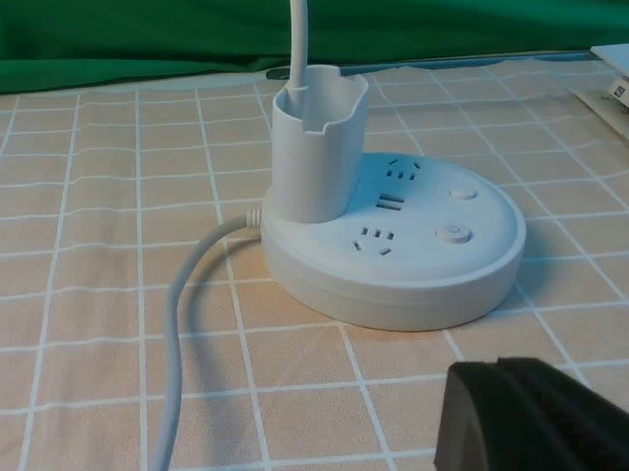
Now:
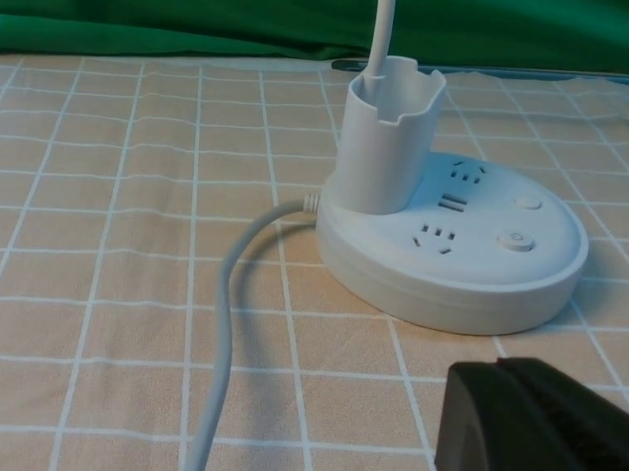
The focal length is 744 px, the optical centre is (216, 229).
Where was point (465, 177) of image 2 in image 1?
[401, 175]
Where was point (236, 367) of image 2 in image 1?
[192, 394]
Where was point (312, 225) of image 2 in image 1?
[258, 239]
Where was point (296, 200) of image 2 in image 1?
[239, 217]
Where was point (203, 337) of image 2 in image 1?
[157, 368]
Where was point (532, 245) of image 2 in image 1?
[469, 235]
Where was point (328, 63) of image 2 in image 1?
[263, 74]
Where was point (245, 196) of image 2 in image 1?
[190, 218]
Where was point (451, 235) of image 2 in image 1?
[390, 235]
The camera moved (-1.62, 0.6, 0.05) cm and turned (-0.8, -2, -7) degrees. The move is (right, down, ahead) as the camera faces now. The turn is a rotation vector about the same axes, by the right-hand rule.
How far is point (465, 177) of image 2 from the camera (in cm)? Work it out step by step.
Same point in image 1: (401, 175)
Lens distortion: small
Corrected for the turn = (401, 175) rotated by (0.8, 2, 7) degrees = (435, 189)
Shift in x = 435 - 465 = -30 px
Pixels from centre = 435 - 216 = 219 px
Depth = (focal length * move right - pixels from centre * move ahead) / shift = (744 * (-1.62) - 219 * 0.05) / (-30) = (-1205.28 - 10.95) / (-30) = -1216.23 / (-30) = 40.5 cm
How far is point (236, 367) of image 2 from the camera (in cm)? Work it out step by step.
Same point in image 1: (192, 394)
Lens distortion: small
Corrected for the turn = (192, 394) rotated by (0.8, 2, 7) degrees = (199, 380)
Shift in x = 199 - 236 = -37 px
Pixels from centre = 199 - 216 = -17 px
Depth = (focal length * move right - pixels from centre * move ahead) / shift = (744 * (-1.62) - (-17) * 0.05) / (-37) = (-1205.28 - (-0.85)) / (-37) = -1204.43 / (-37) = 32.6 cm
